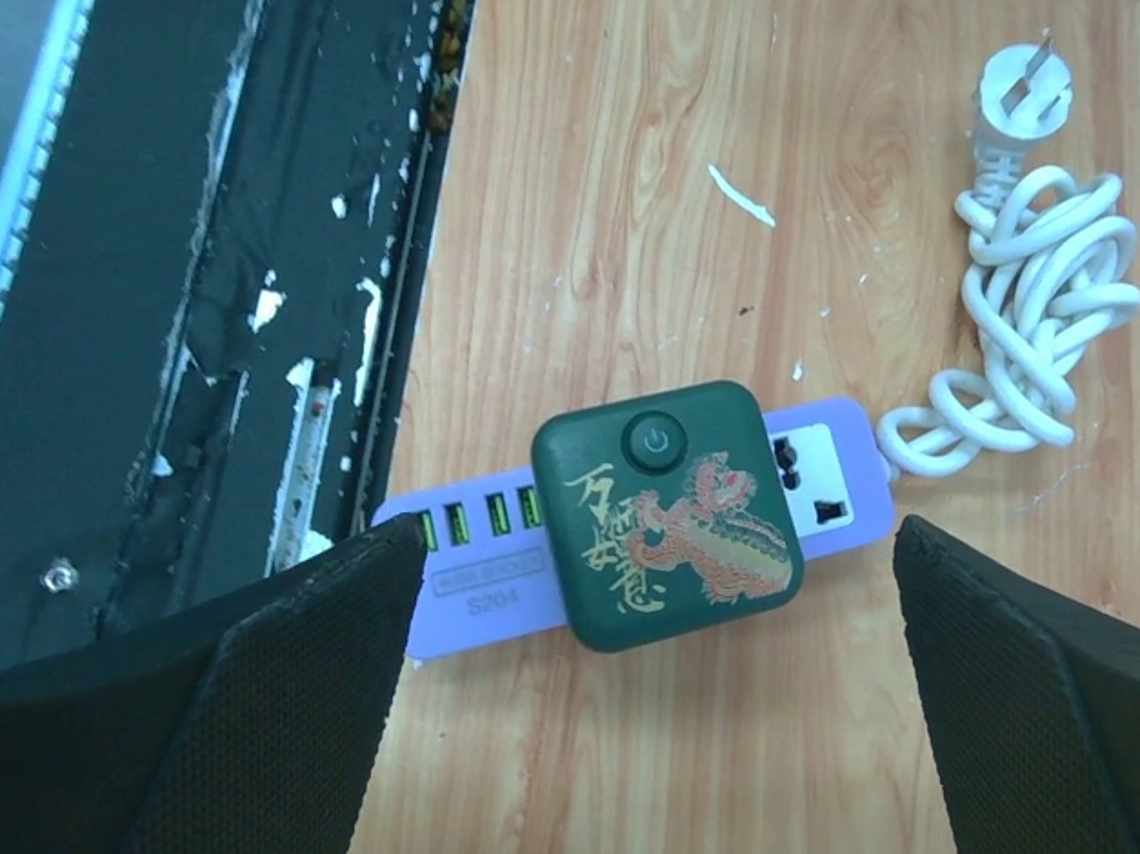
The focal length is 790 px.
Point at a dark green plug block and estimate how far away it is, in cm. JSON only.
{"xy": [675, 546], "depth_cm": 17.8}
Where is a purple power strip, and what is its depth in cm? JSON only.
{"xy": [488, 600], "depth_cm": 22.8}
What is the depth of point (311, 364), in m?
0.266
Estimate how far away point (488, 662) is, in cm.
25.4
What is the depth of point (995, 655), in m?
0.100
